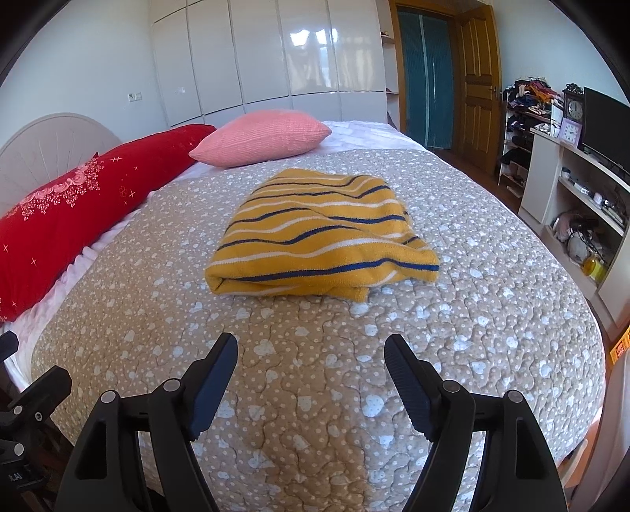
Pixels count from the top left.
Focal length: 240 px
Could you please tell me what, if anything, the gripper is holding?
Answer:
Nothing
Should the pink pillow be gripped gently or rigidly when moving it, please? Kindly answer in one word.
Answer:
Gently
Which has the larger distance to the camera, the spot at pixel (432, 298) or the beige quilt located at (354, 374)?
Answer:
the spot at pixel (432, 298)
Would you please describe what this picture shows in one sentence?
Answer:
Black gripper fingers reach over a bed with a patterned quilt, a yellow striped cloth, and red and pink pillows, in a bedroom with glossy white cabinets, an open wooden door and cluttered shelves.
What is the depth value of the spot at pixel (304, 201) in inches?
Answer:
10.7 inches
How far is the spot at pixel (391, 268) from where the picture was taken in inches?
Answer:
8.3 inches
